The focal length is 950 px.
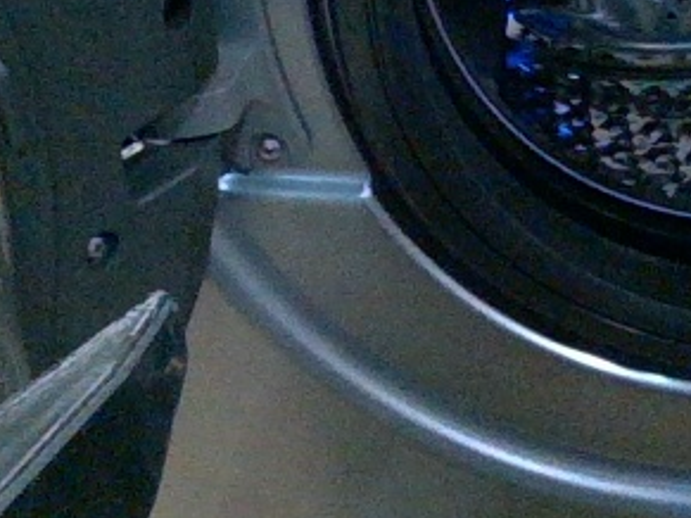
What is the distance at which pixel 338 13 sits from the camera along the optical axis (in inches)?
12.11

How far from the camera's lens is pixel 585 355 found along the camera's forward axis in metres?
0.394

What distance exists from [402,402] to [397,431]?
0.018 meters

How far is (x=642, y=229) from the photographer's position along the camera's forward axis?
1.374 ft

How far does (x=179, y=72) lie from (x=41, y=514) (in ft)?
0.703

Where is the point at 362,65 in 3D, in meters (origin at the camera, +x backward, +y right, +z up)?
(-0.321, 0.006, 0.066)

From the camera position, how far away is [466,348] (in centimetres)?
39.6

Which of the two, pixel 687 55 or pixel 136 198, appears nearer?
pixel 136 198

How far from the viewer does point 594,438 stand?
0.417 meters

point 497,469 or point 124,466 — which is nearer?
point 124,466

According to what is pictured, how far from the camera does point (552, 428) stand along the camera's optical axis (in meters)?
0.418

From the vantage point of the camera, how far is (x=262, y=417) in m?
0.422

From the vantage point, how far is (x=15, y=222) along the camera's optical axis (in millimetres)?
243

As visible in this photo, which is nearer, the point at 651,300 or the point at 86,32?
the point at 86,32

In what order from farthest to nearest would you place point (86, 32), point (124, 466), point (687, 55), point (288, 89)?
point (687, 55) → point (288, 89) → point (86, 32) → point (124, 466)

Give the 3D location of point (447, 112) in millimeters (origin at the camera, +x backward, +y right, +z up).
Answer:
(-355, 39, 55)

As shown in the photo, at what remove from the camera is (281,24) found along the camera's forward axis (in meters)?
0.311

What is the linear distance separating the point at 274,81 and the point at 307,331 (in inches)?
4.32

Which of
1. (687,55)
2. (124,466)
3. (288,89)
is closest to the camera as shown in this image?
(124,466)

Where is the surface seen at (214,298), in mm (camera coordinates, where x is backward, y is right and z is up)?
(-378, -49, -14)

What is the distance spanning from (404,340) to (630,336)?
0.095 meters

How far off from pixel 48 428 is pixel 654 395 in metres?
0.355

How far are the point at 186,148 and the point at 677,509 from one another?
271mm
